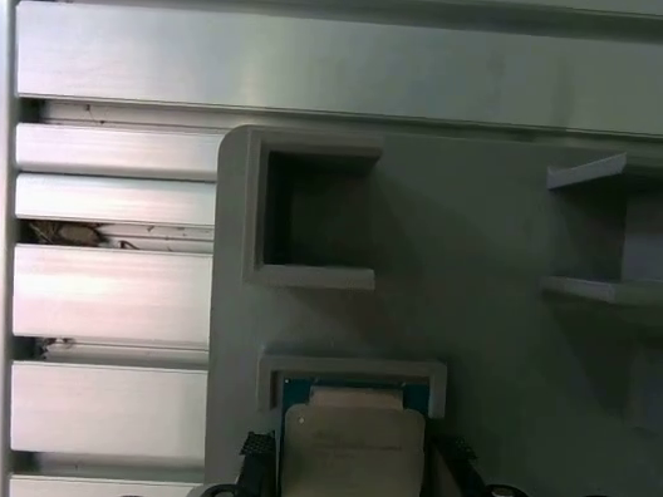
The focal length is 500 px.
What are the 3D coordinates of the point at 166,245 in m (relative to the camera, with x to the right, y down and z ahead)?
(-0.056, -0.001, 0.167)

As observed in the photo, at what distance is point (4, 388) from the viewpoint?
165 millimetres

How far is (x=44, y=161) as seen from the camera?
0.537ft

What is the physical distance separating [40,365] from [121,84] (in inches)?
3.87

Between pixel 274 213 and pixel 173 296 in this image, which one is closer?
pixel 274 213

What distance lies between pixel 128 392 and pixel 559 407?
0.480ft

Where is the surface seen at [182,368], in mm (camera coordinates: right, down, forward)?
(-51, 41, 167)

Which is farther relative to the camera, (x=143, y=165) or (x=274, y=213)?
(x=143, y=165)

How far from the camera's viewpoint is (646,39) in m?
0.171

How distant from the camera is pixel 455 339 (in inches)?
6.44

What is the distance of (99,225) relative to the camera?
0.552 ft

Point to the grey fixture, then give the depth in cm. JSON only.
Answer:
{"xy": [489, 369], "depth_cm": 16.5}

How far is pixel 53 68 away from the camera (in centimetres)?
16.2

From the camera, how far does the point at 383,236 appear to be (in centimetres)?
16.2

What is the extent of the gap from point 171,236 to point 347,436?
86 millimetres

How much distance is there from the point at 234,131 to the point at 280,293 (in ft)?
0.178

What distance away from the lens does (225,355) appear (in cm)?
16.1
